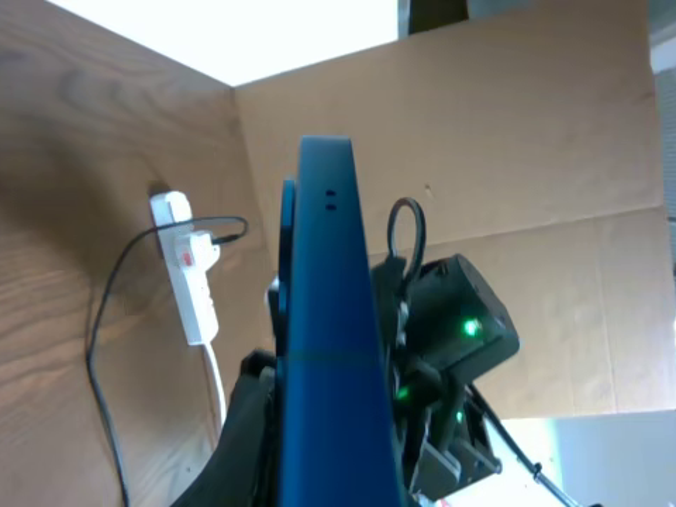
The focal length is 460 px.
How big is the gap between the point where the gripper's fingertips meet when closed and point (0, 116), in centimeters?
41.1

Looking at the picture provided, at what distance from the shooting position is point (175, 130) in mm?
678

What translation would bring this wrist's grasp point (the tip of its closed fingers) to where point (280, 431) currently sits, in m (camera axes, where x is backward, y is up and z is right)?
(0.030, 0.008, -0.001)

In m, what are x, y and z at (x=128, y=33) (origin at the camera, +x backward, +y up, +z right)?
(-0.578, 0.289, -0.274)

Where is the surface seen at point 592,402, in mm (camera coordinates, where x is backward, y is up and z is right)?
(-944, -297, 506)

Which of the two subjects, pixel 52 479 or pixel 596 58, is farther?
pixel 596 58

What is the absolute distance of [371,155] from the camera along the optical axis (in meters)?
0.93

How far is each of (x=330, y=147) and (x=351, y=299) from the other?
5.3cm

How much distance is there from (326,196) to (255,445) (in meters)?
0.06

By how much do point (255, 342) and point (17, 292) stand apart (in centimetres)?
51.8

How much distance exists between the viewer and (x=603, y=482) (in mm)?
3294

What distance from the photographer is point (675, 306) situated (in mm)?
892

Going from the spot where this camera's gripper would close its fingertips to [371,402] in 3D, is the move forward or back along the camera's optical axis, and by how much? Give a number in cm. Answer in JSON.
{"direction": "back", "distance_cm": 2.6}

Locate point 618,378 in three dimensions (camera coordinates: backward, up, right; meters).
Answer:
(-0.928, -0.244, 0.548)

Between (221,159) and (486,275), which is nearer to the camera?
(221,159)

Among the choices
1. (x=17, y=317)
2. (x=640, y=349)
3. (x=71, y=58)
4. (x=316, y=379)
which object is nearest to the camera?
(x=316, y=379)

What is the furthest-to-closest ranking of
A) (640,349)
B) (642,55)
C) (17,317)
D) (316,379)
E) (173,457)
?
(640,349) → (642,55) → (173,457) → (17,317) → (316,379)

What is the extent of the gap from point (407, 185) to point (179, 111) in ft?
1.49

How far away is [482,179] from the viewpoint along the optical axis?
0.90m

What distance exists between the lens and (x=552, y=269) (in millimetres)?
912

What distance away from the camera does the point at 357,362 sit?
0.07m

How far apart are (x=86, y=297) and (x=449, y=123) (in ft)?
2.33

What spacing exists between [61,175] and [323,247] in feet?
1.41

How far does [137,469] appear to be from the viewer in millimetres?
458

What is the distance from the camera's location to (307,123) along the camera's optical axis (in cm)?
93.7

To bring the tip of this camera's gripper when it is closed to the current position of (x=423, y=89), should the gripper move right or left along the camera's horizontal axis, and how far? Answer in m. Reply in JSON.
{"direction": "right", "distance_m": 0.168}

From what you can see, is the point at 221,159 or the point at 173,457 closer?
the point at 173,457
